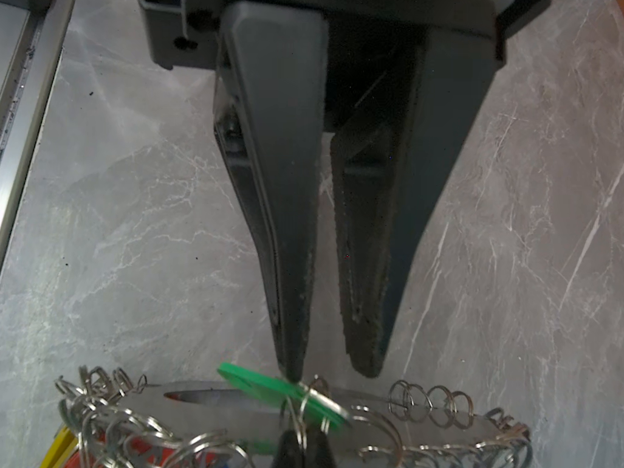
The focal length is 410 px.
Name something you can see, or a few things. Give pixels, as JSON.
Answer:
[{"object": "green key", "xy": [270, 386]}]

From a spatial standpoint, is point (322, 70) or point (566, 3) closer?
point (322, 70)

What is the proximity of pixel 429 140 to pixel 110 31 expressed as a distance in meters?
0.253

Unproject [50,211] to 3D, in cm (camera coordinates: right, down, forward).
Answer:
(-13.7, -1.1, 21.1)

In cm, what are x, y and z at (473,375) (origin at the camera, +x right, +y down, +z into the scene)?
(10.8, 8.9, 28.2)

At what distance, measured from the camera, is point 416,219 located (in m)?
0.101

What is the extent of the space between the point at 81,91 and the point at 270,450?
22.9cm

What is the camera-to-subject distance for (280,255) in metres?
0.093

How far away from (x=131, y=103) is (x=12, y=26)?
8.1 cm

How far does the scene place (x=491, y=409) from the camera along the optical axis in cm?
27.8

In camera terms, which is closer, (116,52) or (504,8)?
(504,8)

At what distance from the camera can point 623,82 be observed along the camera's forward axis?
542 mm

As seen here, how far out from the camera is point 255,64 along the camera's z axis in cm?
8.3

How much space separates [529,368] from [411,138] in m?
0.270

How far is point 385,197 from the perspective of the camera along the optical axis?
0.103 metres

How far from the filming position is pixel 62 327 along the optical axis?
196 mm

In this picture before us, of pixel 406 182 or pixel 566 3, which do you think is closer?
pixel 406 182

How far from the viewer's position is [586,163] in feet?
1.426
